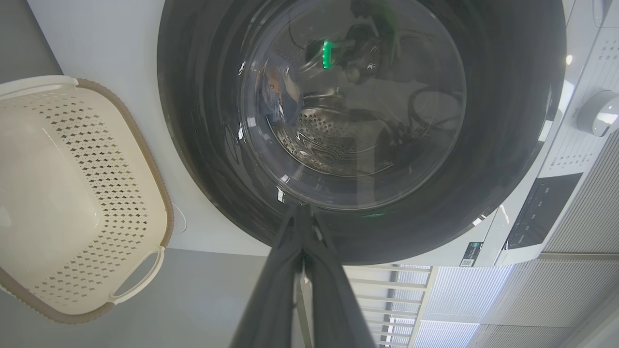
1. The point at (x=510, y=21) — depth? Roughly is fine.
The depth is 22 centimetres.
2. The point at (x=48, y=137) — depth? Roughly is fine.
The depth is 35 centimetres.
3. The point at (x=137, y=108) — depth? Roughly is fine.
The depth is 36 centimetres.
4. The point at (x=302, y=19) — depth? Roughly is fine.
The depth is 28 centimetres.
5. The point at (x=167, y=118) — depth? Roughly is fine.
The depth is 32 centimetres.
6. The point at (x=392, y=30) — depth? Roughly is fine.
The depth is 27 centimetres.
